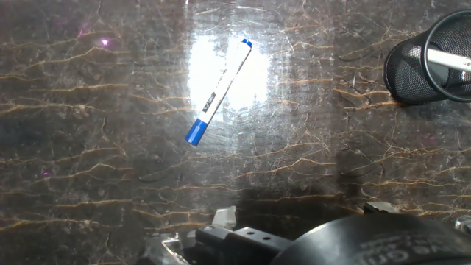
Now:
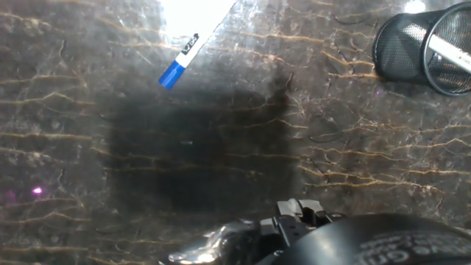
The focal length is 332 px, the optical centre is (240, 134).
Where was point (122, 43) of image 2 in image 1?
[153, 112]
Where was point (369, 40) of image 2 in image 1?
[377, 70]
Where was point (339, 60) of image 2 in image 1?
[352, 94]
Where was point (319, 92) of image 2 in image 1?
[340, 126]
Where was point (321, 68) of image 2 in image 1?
[336, 103]
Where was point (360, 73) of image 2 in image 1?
[377, 102]
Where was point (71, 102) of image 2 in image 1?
[113, 170]
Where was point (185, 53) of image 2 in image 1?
[205, 110]
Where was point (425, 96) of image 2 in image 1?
[454, 113]
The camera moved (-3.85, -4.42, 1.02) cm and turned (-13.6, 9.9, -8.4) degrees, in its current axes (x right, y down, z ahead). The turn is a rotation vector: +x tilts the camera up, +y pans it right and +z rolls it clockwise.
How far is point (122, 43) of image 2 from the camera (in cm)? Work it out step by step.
Match in image 1: (153, 112)
Lens distortion: small
Without the rotation = (153, 112) rotated by (13.6, -9.9, 8.4) degrees = (93, 7)
Shift in y = 7 - 43 = -36 px
Pixels from centre = 7 - 134 = -127 px
Depth = (focal length × move down - pixels from centre × move ahead) / shift = (332 × (-4.42) - (-127) × 1.02) / (-36) = (-1467.44 - (-129.54)) / (-36) = -1337.9 / (-36) = 37.2 cm
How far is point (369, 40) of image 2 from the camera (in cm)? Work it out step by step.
Match in image 1: (377, 70)
Lens distortion: small
Without the rotation = (377, 70) rotated by (13.6, -9.9, 8.4) degrees = (334, 7)
Shift in x = 334 - 369 = -35 px
Pixels from centre = 334 - 240 = 94 px
Depth = (focal length × move right - pixels from centre × move ahead) / shift = (332 × (-3.85) - 94 × 1.02) / (-35) = (-1278.2 - 95.88) / (-35) = -1374.08 / (-35) = 39.3 cm
